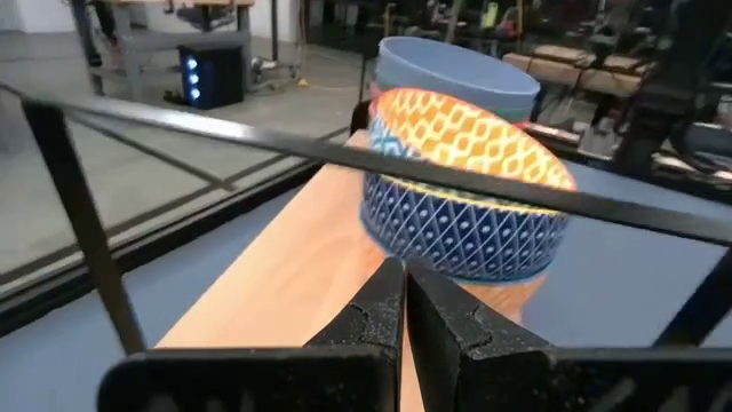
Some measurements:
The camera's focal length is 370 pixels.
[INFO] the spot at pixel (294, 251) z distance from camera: 275 mm
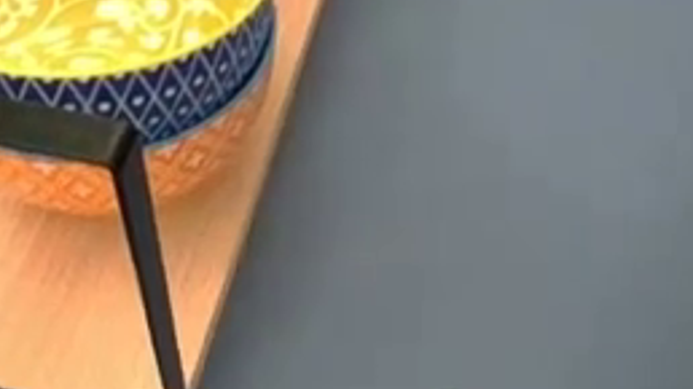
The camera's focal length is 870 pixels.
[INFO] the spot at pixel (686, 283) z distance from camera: 371 mm
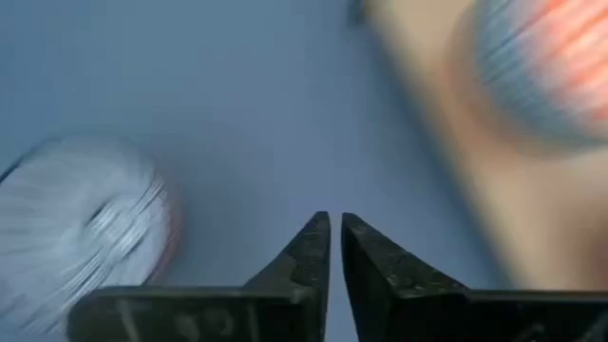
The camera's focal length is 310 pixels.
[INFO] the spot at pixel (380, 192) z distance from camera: 263 mm
